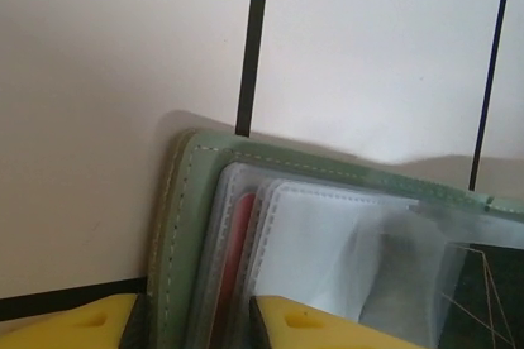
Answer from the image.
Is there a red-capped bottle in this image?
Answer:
no
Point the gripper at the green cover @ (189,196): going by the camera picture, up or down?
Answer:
Nudge it up.
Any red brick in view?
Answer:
no
